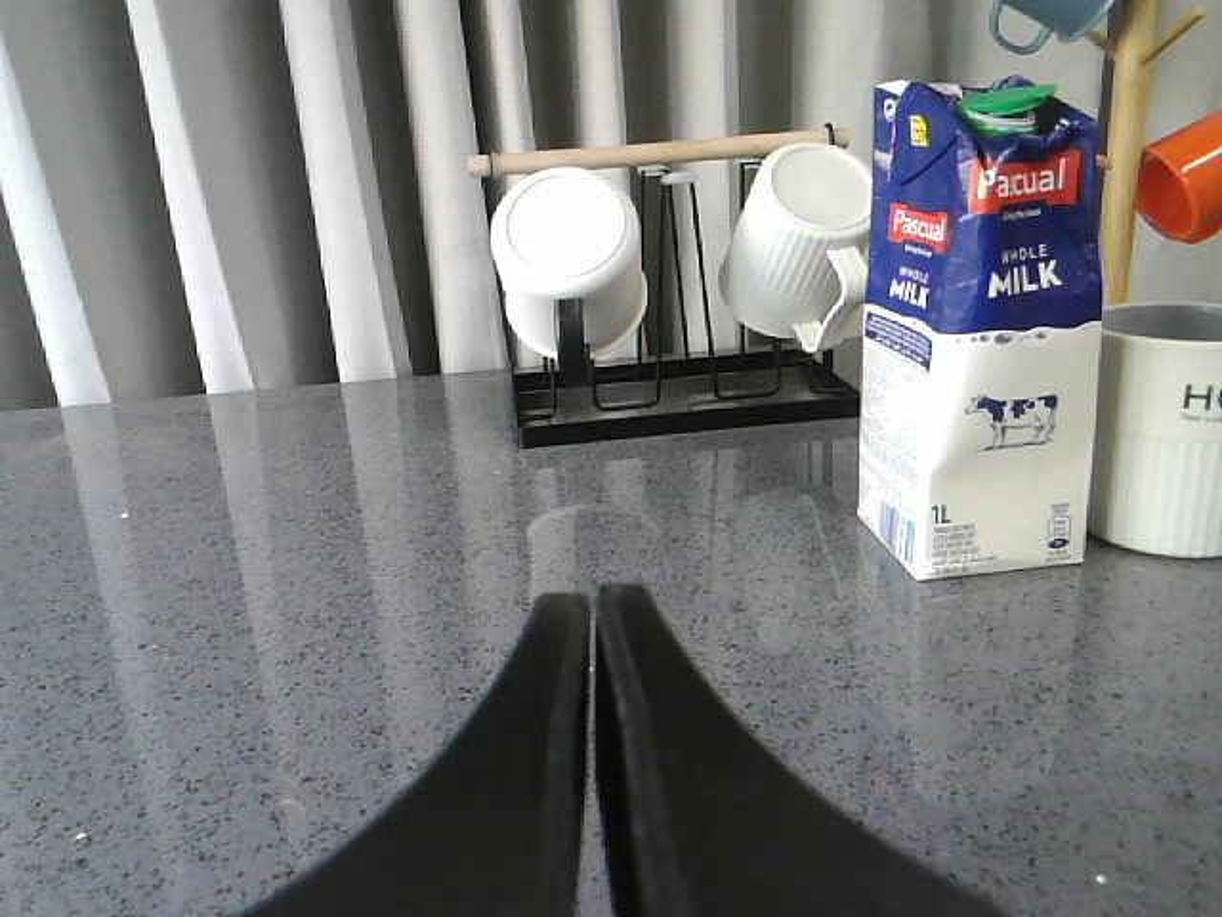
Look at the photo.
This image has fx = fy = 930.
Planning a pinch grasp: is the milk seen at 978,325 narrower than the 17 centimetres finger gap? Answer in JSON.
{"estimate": true}
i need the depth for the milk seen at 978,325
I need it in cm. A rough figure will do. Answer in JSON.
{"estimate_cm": 35}
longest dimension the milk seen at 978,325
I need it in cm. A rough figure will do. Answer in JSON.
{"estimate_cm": 19}
